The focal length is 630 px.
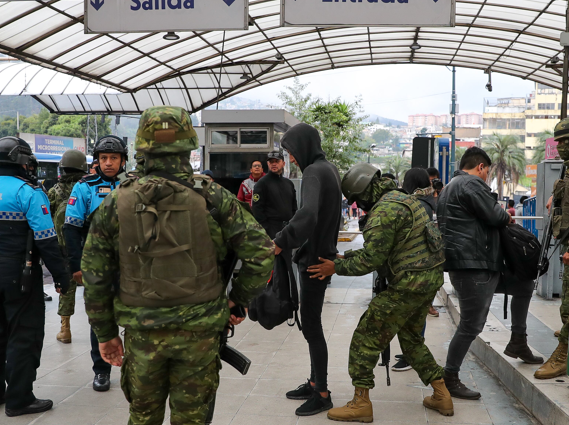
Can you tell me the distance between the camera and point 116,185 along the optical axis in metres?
4.79

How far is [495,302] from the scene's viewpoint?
7.91 m

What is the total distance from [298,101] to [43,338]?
25.4 m

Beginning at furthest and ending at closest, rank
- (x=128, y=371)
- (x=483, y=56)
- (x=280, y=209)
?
(x=483, y=56)
(x=280, y=209)
(x=128, y=371)

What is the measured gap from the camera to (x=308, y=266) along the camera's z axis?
4056mm

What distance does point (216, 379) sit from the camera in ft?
9.12

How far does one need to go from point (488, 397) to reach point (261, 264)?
2779mm

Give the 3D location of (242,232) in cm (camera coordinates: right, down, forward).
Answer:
(-18, 9, 275)

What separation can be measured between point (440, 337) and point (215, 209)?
15.7 feet

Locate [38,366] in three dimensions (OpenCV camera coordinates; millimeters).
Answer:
(-1714, 1070, 4316)

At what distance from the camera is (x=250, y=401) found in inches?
180

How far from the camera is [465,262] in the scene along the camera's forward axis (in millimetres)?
4397

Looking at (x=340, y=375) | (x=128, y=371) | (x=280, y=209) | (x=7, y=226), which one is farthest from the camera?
(x=280, y=209)

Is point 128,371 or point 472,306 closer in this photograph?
point 128,371

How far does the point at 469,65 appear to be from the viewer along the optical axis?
24.0 m

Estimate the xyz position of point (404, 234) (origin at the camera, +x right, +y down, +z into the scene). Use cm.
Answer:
(75, 14, 398)

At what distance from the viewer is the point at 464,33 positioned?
18.6m

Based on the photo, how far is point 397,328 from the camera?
4086 millimetres

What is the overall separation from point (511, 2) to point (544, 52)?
515 centimetres

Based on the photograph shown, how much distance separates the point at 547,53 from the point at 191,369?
19558 millimetres

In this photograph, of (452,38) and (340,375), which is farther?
(452,38)

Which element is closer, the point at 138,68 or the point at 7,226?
the point at 7,226

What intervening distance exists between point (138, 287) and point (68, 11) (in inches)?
422
